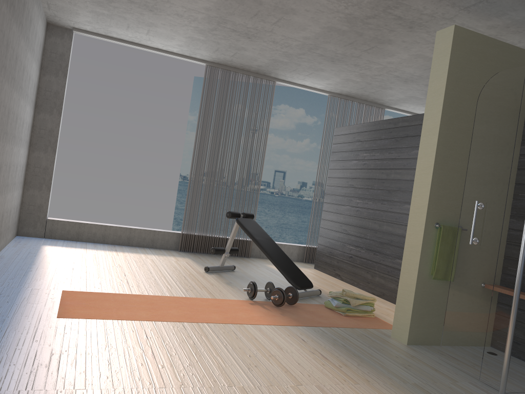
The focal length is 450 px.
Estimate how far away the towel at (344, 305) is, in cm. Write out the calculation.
Opposite edges: (327, 300), (371, 310)
Physical span ~ 43.0 cm
Span in the image = sqrt((371 - 327)**2 + (310 - 300)**2) = 45 px
Depth = focal length * physical span / span in the image = 450 * 43.0 / 45 = 430.0 cm
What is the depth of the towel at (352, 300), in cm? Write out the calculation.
Opposite edges: (328, 293), (374, 305)
Physical span ~ 45.6 cm
Span in the image = sqrt((374 - 328)**2 + (305 - 293)**2) = 48 px
Depth = focal length * physical span / span in the image = 450 * 45.6 / 48 = 427.5 cm
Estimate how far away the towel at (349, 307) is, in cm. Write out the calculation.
Opposite edges: (324, 304), (373, 311)
Physical span ~ 47.5 cm
Span in the image = sqrt((373 - 324)**2 + (311 - 304)**2) = 49 px
Depth = focal length * physical span / span in the image = 450 * 47.5 / 49 = 436.2 cm
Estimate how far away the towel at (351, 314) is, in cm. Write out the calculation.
Opposite edges: (335, 311), (374, 313)
Physical span ~ 37.1 cm
Span in the image = sqrt((374 - 335)**2 + (313 - 311)**2) = 39 px
Depth = focal length * physical span / span in the image = 450 * 37.1 / 39 = 428.1 cm
